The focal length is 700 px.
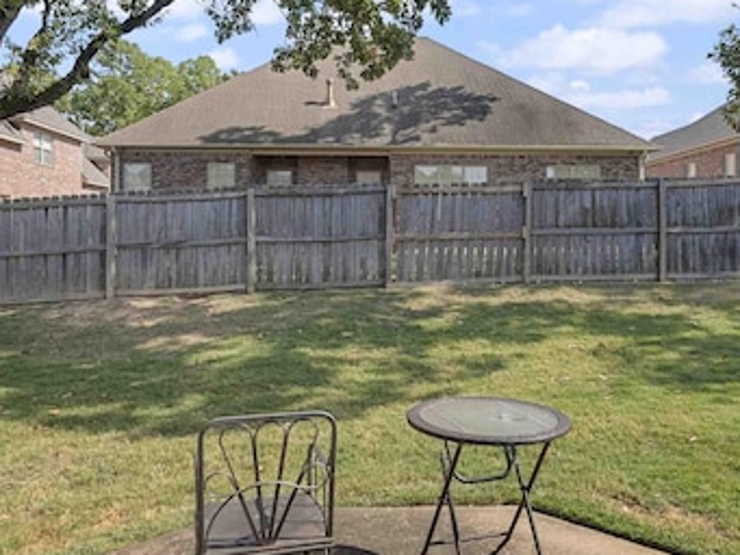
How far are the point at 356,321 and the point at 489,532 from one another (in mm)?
5790

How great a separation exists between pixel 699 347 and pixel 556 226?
4284 millimetres

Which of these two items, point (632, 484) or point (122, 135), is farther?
point (122, 135)

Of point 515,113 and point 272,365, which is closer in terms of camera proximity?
point 272,365

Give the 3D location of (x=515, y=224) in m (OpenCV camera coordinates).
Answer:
(2.49, -0.92, 11.92)

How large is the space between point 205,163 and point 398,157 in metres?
5.31

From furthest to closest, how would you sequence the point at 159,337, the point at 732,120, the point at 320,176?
the point at 320,176 > the point at 732,120 > the point at 159,337

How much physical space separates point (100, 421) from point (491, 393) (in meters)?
3.62

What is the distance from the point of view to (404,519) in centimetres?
429

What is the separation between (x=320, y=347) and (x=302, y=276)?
345 cm

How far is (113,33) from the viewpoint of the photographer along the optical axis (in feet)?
46.6

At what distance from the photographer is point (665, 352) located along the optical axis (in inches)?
314

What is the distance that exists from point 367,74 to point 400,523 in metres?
14.0

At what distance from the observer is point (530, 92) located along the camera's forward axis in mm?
20742

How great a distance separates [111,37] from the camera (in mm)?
14299

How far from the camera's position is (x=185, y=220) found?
38.9ft

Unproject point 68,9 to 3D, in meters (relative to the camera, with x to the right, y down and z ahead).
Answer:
(-7.59, -6.76, 17.53)

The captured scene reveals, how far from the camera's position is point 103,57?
2425 centimetres

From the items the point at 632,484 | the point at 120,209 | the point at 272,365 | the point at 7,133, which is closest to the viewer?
the point at 632,484

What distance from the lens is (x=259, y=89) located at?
818 inches

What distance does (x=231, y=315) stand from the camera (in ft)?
34.1

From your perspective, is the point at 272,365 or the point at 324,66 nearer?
the point at 272,365

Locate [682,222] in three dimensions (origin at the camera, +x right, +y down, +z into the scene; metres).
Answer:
(5.37, -0.96, 11.94)
